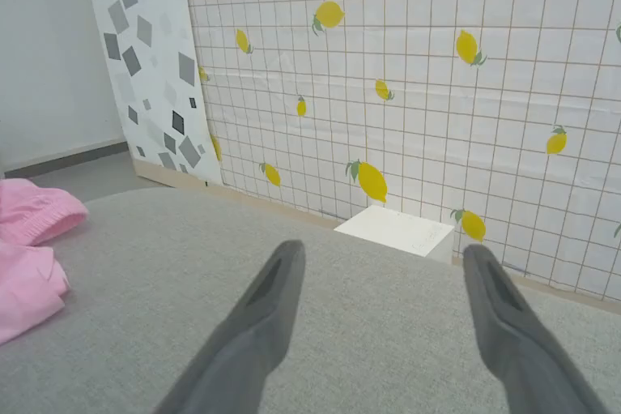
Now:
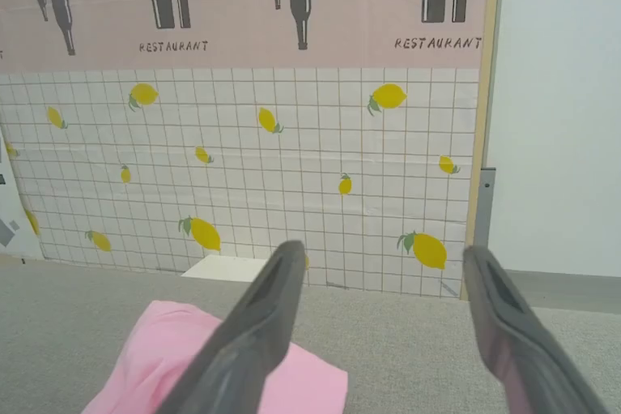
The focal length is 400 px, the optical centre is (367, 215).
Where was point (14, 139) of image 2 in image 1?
[205, 63]
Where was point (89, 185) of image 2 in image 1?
[266, 115]
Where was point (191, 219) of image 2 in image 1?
[360, 163]
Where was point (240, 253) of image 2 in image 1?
[405, 208]
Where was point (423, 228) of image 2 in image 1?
out of view
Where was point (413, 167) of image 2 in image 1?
out of view
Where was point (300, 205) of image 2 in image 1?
[489, 161]
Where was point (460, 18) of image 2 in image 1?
out of view
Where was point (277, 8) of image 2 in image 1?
out of view
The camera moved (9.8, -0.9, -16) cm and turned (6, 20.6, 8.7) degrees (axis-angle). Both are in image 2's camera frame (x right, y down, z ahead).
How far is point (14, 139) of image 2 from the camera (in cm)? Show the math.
In image 1: (205, 63)
Lens distortion: too large to triangulate
Depth by eye ≈ 106.2 cm
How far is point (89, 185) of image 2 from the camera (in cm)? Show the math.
In image 1: (266, 115)
Lens distortion: small
Without the rotation = (266, 115) rotated by (-6, -20.6, -8.7) degrees = (80, 176)
Parallax in x = 80 - 89 = -9 px, too small to triangulate
Depth by eye ≈ 106.9 cm
